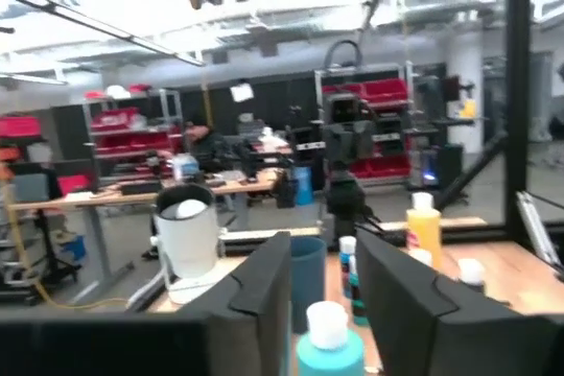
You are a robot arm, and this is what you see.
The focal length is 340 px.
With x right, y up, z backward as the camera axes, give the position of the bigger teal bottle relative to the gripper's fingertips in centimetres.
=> [1.4, -8.9, -12.5]
